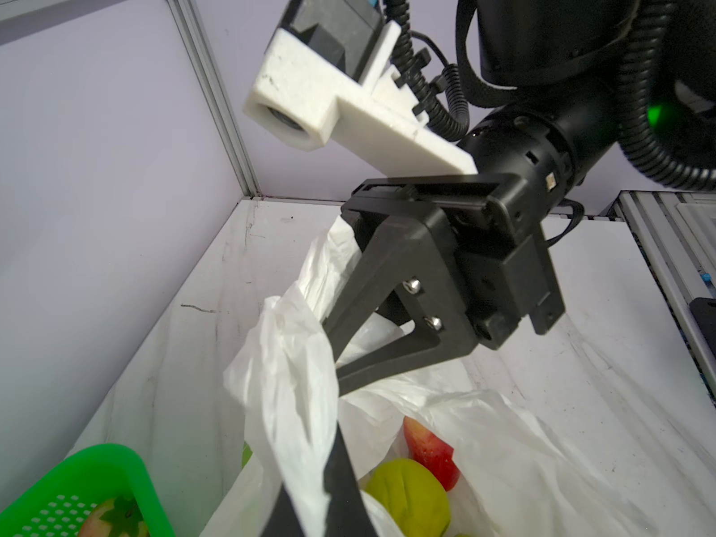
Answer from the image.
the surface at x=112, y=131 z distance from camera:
38.1 centimetres
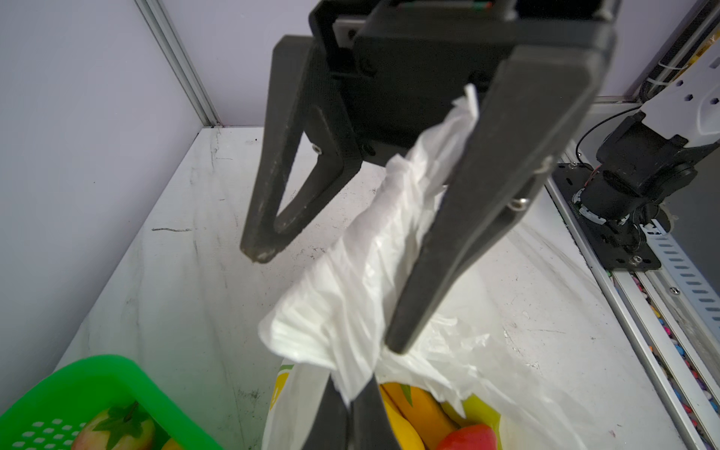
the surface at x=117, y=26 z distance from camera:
41.9 centimetres
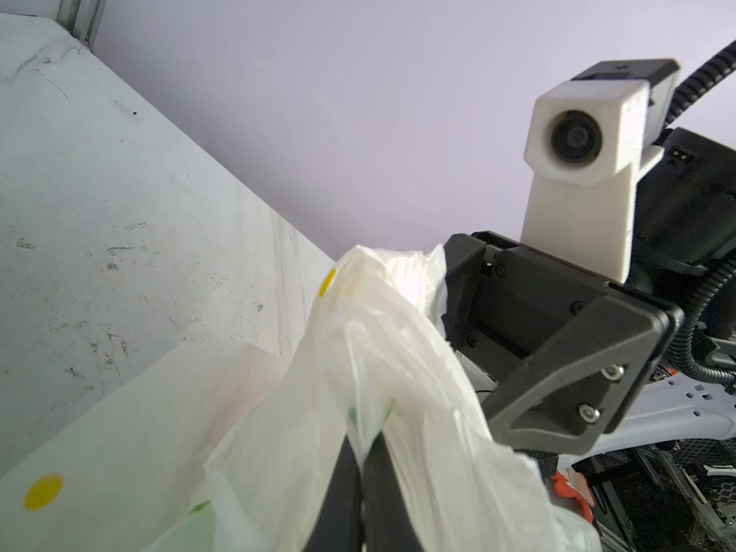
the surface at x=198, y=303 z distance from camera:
31.9 centimetres
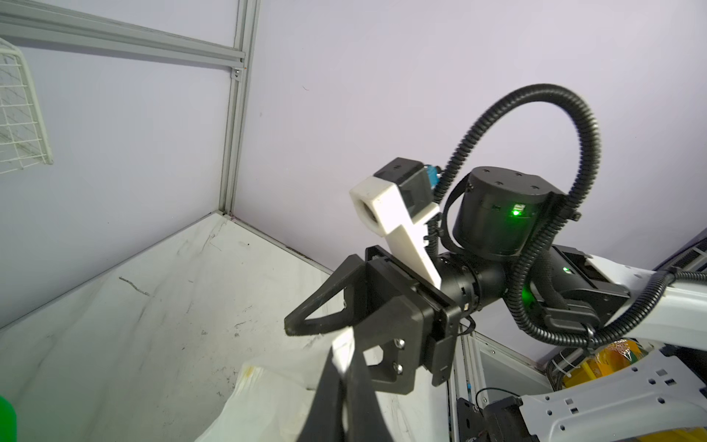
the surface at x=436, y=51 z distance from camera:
48.0 centimetres
